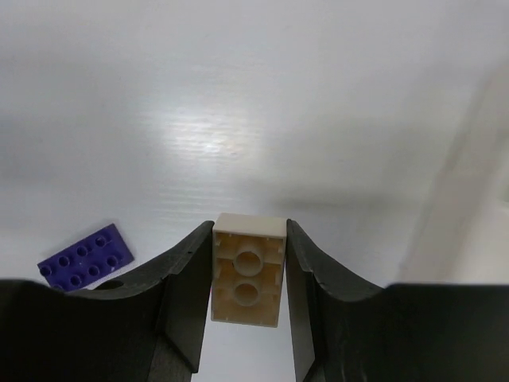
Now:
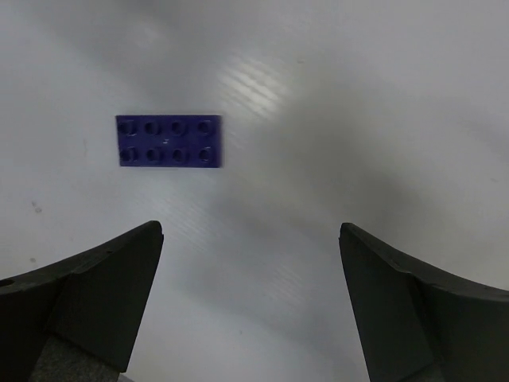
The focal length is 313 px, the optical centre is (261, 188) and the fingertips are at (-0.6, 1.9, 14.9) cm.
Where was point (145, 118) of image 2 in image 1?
[57, 255]
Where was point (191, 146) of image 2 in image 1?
[98, 258]
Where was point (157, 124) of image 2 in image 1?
[67, 256]
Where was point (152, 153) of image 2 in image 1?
[74, 279]
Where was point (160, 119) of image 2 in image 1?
[67, 250]
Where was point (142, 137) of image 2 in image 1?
[61, 270]
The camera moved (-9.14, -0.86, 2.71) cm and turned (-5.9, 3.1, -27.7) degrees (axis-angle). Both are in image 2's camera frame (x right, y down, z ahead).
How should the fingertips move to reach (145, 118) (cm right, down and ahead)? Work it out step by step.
Match in image 1: (57, 255)
Lens distortion: small
Corrected for the turn = (57, 255) rotated by (5.9, -3.1, 27.7) degrees = (32, 115)
Disparity in x = 32 − 145 = -113 px
Pixels from centre = 32 − 261 = -229 px
Depth = (focal length × move right − pixels from centre × move ahead) / disparity = (313 × (-9.14) − (-229) × 2.71) / (-113) = (-2860.82 − (-620.59)) / (-113) = -2240.23 / (-113) = 19.8 cm
Right of the camera = (x − centre x) × depth / focal length = (145 − 261) × 19.8 / 313 = -7.3 cm
Down from the camera = (y − centre y) × depth / focal length = (118 − 188) × 19.8 / 313 = -4.4 cm
From the fingertips = (right, down, depth) − fingertips = (-7.3, -4.4, 19.8) − (-0.6, 1.9, 14.9) = (-6.7, -6.3, 4.9) cm
Between the fingers? no
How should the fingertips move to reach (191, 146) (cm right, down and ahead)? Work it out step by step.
Match in image 1: (98, 258)
Lens distortion: small
Corrected for the turn = (98, 258) rotated by (5.9, -3.1, 27.7) degrees = (70, 138)
Disparity in x = 70 − 191 = -121 px
Pixels from centre = 70 − 261 = -191 px
Depth = (focal length × move right − pixels from centre × move ahead) / disparity = (313 × (-9.14) − (-191) × 2.71) / (-121) = (-2860.82 − (-517.61)) / (-121) = -2343.21 / (-121) = 19.4 cm
Right of the camera = (x − centre x) × depth / focal length = (191 − 261) × 19.4 / 313 = -4.3 cm
Down from the camera = (y − centre y) × depth / focal length = (146 − 188) × 19.4 / 313 = -2.6 cm
From the fingertips = (right, down, depth) − fingertips = (-4.3, -2.6, 19.4) − (-0.6, 1.9, 14.9) = (-3.7, -4.5, 4.5) cm
Between the fingers? no
